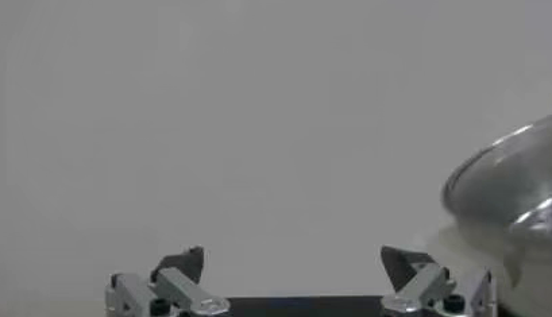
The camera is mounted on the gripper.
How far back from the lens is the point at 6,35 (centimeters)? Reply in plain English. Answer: The z-distance from the camera to the point at 6,35 is 61.8 cm.
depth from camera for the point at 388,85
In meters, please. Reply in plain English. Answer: From the lens, the point at 388,85 is about 0.593 m away.
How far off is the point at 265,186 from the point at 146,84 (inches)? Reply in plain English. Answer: From the point at 146,84 to the point at 265,186 it is 8.6 in.
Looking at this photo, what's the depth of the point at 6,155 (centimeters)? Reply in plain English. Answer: The camera sees the point at 6,155 at a depth of 64.1 cm.
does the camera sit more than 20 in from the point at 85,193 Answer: yes
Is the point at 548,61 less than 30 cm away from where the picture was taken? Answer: no
